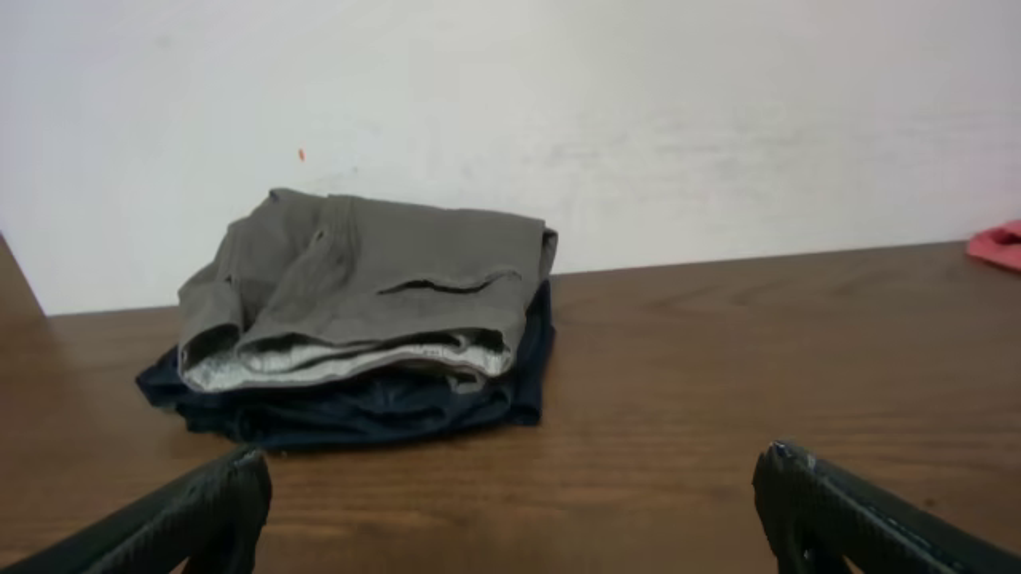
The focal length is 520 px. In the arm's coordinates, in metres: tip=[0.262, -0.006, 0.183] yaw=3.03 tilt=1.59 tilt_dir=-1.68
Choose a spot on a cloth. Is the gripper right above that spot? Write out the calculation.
Cloth: at (348, 286)
Going straight down, the gripper lands: below the picture
Offset right in the picture ≈ -0.144 m
Offset up in the picture ≈ 0.321 m
Picture right, in the arm's axes = (cos(yaw), sin(yaw)) = (cos(3.03), sin(3.03)) = (-0.994, 0.111)
Picture up, in the arm's axes = (-sin(yaw), cos(yaw)) = (-0.111, -0.994)
Move = offset right · picture right + offset up · picture up = -0.144 · (-0.994, 0.111) + 0.321 · (-0.111, -0.994) = (0.108, -0.335) m
Goal = tip + move = (0.262, -0.006) + (0.108, -0.335) = (0.370, -0.341) m
Distance to move = √(0.108² + (-0.335)²) = 0.352 m
Lined up (within 0.02 m)? 0.352 ≥ 0.02, so no
